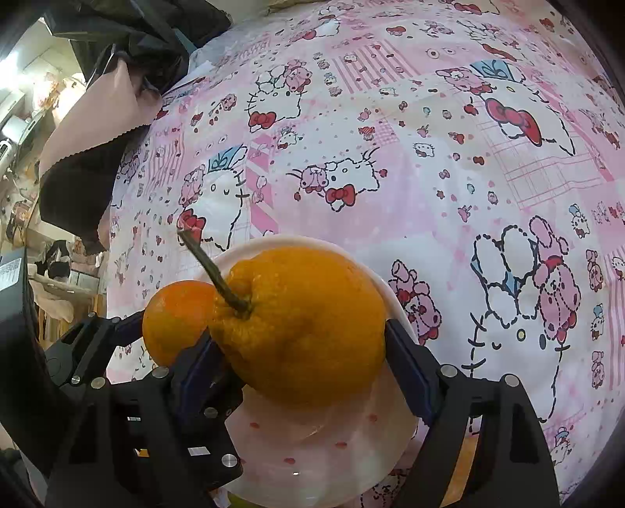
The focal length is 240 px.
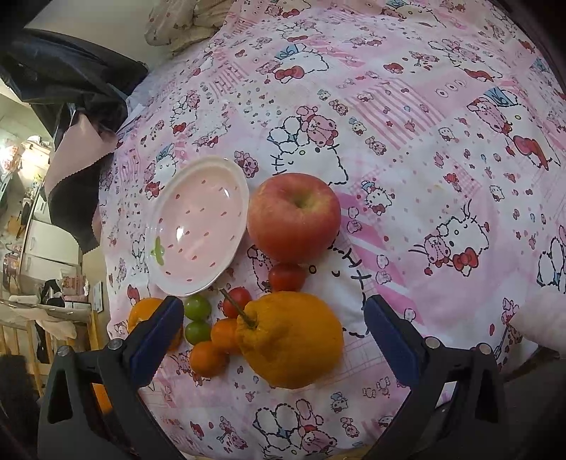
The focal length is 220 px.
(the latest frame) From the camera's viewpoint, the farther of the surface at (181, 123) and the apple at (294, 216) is the surface at (181, 123).
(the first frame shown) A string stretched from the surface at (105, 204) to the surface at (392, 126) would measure 48.0 centimeters.
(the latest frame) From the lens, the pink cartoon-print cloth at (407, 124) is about 18.4 centimeters away.
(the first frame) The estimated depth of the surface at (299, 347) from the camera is 8.7 centimeters.
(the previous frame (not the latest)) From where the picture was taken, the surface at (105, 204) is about 33.4 centimeters away.
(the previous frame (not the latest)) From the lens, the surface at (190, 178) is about 27.5 centimeters away.
